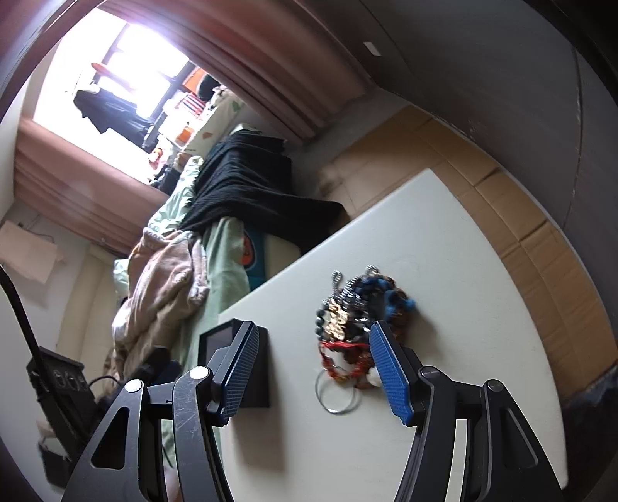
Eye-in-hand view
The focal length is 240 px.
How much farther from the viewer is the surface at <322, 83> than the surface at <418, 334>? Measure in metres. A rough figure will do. The surface at <322, 83> sits 0.95 metres further back.
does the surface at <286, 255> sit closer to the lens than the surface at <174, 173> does Yes.
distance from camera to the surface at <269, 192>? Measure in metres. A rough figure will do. The depth is 0.81 metres.
